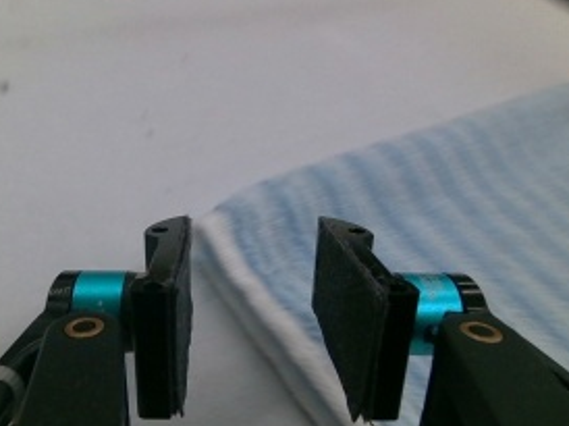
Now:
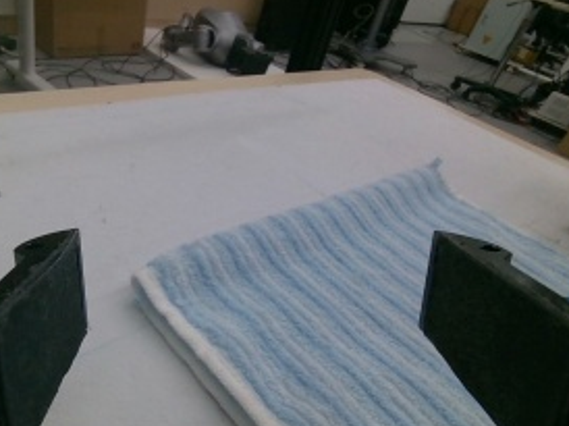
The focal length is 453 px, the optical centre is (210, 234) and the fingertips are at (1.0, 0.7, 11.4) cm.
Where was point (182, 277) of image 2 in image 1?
[265, 230]
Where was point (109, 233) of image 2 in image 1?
[156, 154]
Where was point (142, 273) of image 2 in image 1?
[209, 222]
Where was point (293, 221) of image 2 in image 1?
[410, 154]
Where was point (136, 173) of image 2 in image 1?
[190, 74]
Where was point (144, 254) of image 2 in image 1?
[204, 188]
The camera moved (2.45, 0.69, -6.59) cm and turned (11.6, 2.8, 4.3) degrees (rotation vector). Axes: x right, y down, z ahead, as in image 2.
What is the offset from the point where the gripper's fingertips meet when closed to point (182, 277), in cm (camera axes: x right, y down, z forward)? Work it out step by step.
Same point in image 1: (265, 230)
Lens distortion: small
Corrected for the turn = (265, 230) rotated by (-11.6, -2.8, -4.3) degrees = (246, 319)
Shift in x = 246 - 182 = 64 px
Pixels from centre = 246 - 210 = 36 px
Depth = (focal length × move right - pixels from centre × move ahead) / shift = (453 × 2.45 - 36 × (-6.59)) / 64 = (1109.85 - (-237.24)) / 64 = 1347.09 / 64 = 21.0 cm
Right of the camera = (x - centre x) × depth / focal length = (182 - 210) × 21.0 / 453 = -1.3 cm
Down from the camera = (y - centre y) × depth / focal length = (277 - 234) × 21.0 / 453 = 2.0 cm
From the fingertips = (right, down, depth) - fingertips = (-1.3, 2.0, 21.0) - (1.0, 0.7, 11.4) = (-2.3, 1.3, 9.6) cm
If I closed now, would that point be between the fingertips? no
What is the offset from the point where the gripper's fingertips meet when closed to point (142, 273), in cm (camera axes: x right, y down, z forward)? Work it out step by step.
Same point in image 1: (209, 222)
Lens distortion: small
Corrected for the turn = (209, 222) rotated by (-11.6, -2.8, -4.3) degrees = (189, 315)
Shift in x = 189 - 142 = 47 px
Pixels from centre = 189 - 210 = -21 px
Depth = (focal length × move right - pixels from centre × move ahead) / shift = (453 × 2.45 - (-21) × (-6.59)) / 47 = (1109.85 - 138.39) / 47 = 971.46 / 47 = 20.7 cm
Right of the camera = (x - centre x) × depth / focal length = (142 - 210) × 20.7 / 453 = -3.1 cm
Down from the camera = (y - centre y) × depth / focal length = (273 - 234) × 20.7 / 453 = 1.8 cm
From the fingertips = (right, down, depth) - fingertips = (-3.1, 1.8, 20.7) - (1.0, 0.7, 11.4) = (-4.1, 1.1, 9.3) cm
If I closed now, would that point be between the fingertips? no
